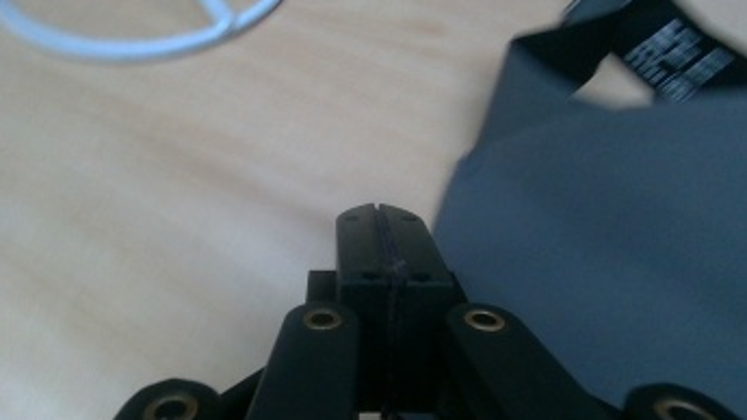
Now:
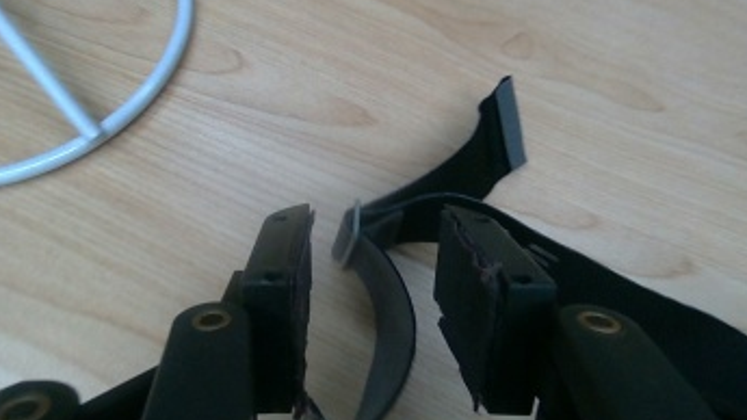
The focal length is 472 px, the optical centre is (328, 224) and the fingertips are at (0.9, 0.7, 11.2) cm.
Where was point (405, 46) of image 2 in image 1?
out of view
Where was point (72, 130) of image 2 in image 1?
[210, 19]
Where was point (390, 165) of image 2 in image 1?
[460, 63]
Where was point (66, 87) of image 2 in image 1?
out of view
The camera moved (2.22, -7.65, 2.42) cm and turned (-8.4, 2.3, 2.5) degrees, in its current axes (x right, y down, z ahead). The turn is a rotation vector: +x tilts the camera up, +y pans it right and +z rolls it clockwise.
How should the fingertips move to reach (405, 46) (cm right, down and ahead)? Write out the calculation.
Same point in image 1: out of view, so can't triangulate
Estimated depth ≈ 17.6 cm
Right of the camera = (x − centre x) × depth ÷ focal length = (405 − 328) × 17.6 ÷ 472 = 2.9 cm
Down from the camera = (y − centre y) × depth ÷ focal length = (46 − 224) × 17.6 ÷ 472 = -6.6 cm
Offset = (right, down, depth) − fingertips = (2.9, -6.6, 17.6) − (0.9, 0.7, 11.2) = (2.0, -7.3, 6.4) cm
If I closed now, would that point be between the fingertips? no
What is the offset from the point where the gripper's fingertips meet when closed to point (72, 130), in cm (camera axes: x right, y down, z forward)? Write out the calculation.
Same point in image 1: (210, 19)
Lens distortion: small
Corrected for the turn = (210, 19) rotated by (8.4, -2.3, -2.5) degrees = (168, -66)
Parallax in y = -66 − 130 = -196 px
Pixels from centre = -66 − 224 = -290 px
Depth = (focal length × move down − pixels from centre × move ahead) ÷ parallax = (472 × (-7.65) − (-290) × 2.42) ÷ (-196) = (-3610.8 − (-701.8)) ÷ (-196) = -2909 ÷ (-196) = 14.8 cm
Right of the camera = (x − centre x) × depth ÷ focal length = (72 − 328) × 14.8 ÷ 472 = -8.0 cm
Down from the camera = (y − centre y) × depth ÷ focal length = (130 − 224) × 14.8 ÷ 472 = -2.9 cm
Offset = (right, down, depth) − fingertips = (-8.0, -2.9, 14.8) − (0.9, 0.7, 11.2) = (-8.9, -3.6, 3.6) cm
If I closed now, would that point be between the fingertips? no
